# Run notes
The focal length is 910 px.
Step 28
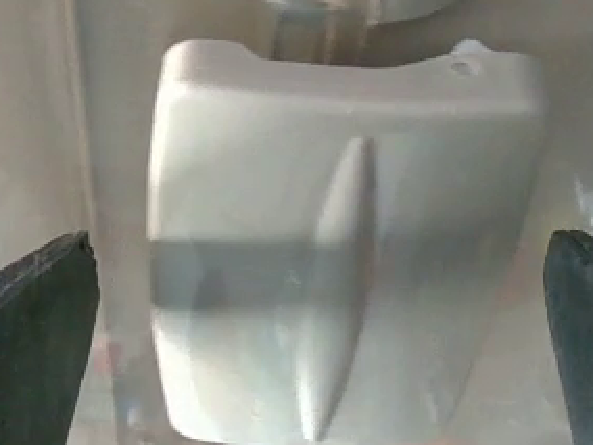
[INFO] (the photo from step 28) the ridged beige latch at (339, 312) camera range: 5.5 inches
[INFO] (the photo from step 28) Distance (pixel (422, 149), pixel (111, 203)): 2.3 inches
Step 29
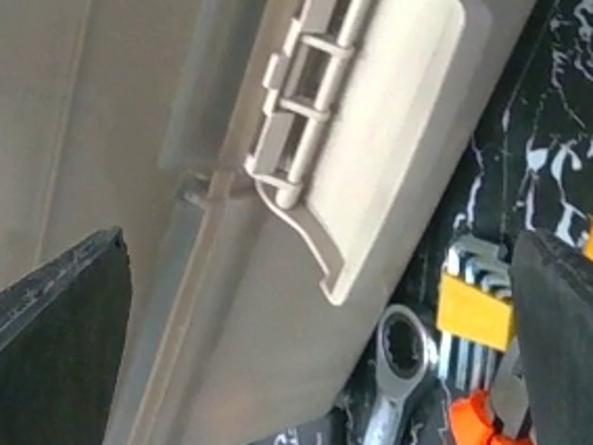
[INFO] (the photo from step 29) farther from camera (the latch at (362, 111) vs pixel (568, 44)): pixel (568, 44)
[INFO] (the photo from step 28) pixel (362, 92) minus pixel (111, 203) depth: -1.4 inches
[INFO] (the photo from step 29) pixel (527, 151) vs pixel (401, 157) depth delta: 3.6 inches
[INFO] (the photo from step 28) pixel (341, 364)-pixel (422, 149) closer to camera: pixel (422, 149)
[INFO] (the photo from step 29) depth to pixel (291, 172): 10.0 inches
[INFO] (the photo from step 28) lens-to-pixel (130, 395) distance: 7.7 inches
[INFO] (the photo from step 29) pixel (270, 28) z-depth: 8.9 inches
